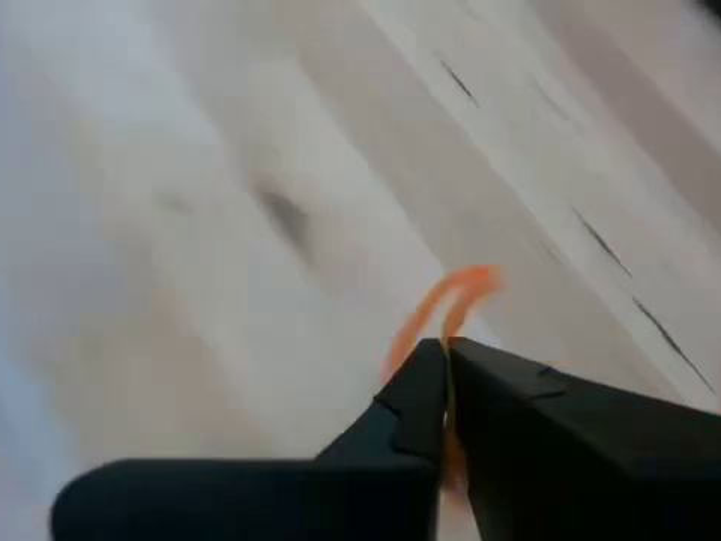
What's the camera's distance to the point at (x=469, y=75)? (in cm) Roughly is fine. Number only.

21

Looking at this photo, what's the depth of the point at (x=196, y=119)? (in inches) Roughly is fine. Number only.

8

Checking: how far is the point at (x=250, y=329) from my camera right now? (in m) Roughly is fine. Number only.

0.18

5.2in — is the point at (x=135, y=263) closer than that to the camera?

no

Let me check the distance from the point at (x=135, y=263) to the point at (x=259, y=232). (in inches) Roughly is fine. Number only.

2

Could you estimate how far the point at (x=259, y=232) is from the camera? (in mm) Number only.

191

